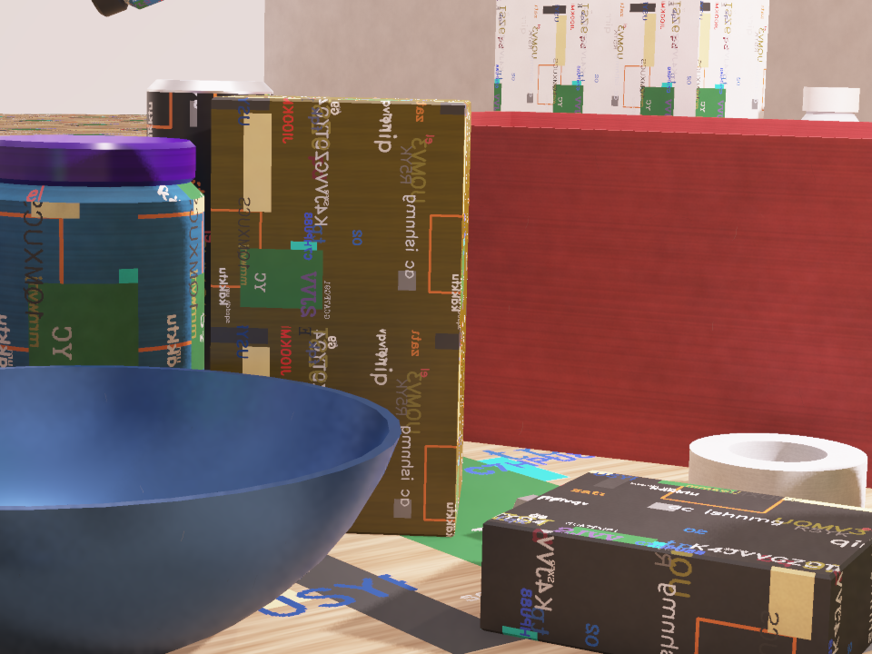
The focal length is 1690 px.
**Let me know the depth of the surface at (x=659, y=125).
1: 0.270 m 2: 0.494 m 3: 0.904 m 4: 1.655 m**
3: 0.904 m

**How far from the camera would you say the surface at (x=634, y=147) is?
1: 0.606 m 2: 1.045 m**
1: 0.606 m

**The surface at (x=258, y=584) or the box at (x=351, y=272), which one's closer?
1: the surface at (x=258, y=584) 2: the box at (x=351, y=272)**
1: the surface at (x=258, y=584)

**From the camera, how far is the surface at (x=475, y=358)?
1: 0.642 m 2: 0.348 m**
1: 0.642 m

